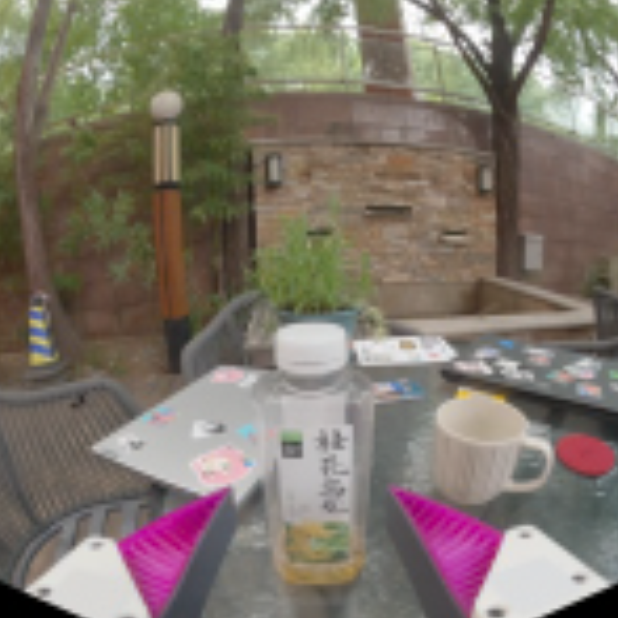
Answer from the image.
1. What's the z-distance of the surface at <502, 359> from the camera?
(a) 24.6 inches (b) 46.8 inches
(a) 24.6 inches
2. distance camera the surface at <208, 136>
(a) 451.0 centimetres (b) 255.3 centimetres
(b) 255.3 centimetres
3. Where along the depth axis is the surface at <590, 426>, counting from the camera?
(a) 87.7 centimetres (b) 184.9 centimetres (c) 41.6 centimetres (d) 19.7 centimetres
(c) 41.6 centimetres
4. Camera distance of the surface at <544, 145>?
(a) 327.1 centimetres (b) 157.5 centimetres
(a) 327.1 centimetres
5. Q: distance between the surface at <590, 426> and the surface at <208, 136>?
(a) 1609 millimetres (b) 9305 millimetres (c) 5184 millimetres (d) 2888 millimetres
(d) 2888 millimetres
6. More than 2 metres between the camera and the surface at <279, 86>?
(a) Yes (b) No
(a) Yes
